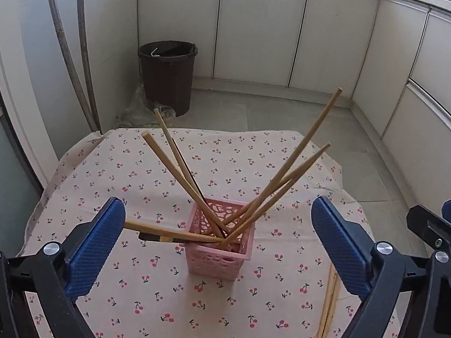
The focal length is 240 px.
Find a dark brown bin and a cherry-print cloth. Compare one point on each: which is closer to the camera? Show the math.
Dark brown bin: at (167, 62), depth ≈ 86.6 cm
Cherry-print cloth: at (158, 319), depth ≈ 22.8 cm
Depths: 22.8 < 86.6
Closer: cherry-print cloth
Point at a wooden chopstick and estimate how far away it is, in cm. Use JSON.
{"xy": [216, 224], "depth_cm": 28.2}
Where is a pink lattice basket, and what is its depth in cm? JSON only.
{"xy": [205, 260], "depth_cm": 25.4}
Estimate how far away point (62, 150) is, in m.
0.582
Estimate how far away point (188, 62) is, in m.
0.924
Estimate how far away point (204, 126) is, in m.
1.026
